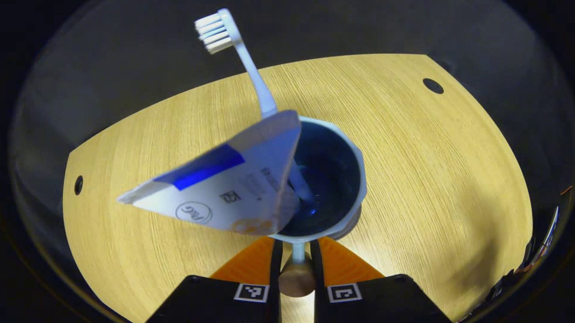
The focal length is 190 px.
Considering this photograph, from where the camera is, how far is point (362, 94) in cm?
33.2

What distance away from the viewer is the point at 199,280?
69 mm

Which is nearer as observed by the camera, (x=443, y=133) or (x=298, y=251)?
(x=298, y=251)

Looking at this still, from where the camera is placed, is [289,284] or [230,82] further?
[230,82]

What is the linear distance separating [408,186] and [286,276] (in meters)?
0.25

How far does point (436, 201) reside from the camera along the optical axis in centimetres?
23.5

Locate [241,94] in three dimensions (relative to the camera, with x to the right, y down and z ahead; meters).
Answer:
(-0.089, -0.148, 0.339)

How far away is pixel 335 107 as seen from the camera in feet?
1.05

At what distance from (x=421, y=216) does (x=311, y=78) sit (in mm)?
352

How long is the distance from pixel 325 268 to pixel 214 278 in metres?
0.06

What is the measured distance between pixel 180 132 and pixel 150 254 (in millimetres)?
273

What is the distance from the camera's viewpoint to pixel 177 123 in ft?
1.09

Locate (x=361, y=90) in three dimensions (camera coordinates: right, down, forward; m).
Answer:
(0.149, -0.161, 0.337)

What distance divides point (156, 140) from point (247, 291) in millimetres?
380

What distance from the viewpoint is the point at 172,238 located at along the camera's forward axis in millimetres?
251

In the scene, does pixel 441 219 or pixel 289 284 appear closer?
pixel 289 284

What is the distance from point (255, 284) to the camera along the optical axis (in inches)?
2.95

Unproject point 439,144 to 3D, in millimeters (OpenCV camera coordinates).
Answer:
(295, -35, 279)

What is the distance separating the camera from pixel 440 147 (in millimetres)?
276

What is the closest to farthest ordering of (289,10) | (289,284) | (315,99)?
(289,284) → (289,10) → (315,99)

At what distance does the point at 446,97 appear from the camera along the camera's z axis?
32.2 centimetres

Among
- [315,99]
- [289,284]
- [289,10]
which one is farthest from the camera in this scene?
[315,99]

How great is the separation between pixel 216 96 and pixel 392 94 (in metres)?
0.37
